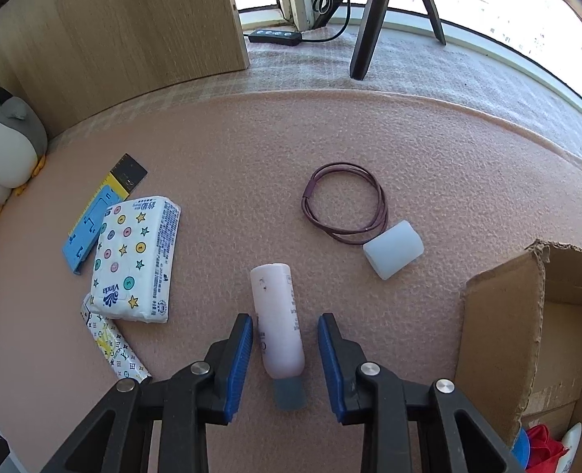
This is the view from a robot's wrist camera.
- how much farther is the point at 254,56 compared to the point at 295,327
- About 115 millimetres.
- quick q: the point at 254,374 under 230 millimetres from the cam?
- Yes.
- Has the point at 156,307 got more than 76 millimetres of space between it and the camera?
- Yes.
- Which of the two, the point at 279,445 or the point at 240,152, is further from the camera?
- The point at 240,152 is further away.
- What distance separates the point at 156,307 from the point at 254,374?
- That's roughly 64 millimetres.
